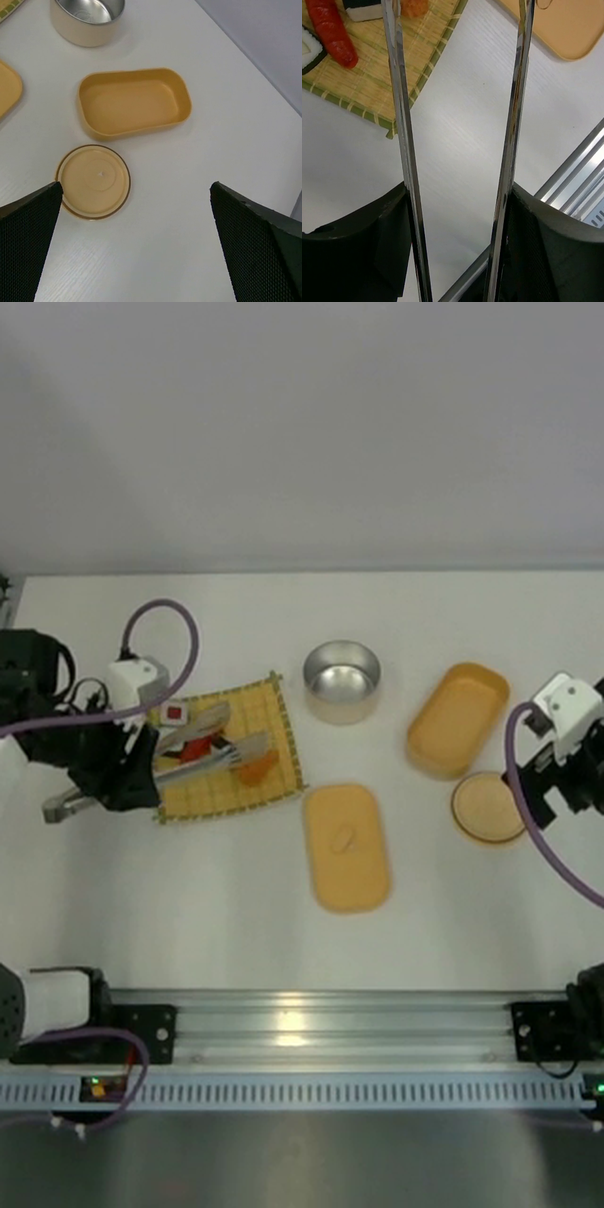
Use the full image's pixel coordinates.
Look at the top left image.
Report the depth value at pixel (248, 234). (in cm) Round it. 10 centimetres
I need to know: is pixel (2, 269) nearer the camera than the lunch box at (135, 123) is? yep
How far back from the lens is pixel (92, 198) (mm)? 353 millimetres
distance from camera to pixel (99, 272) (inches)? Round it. 13 inches
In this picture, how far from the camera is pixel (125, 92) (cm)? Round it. 43 centimetres
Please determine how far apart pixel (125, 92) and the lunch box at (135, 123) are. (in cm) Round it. 6 centimetres
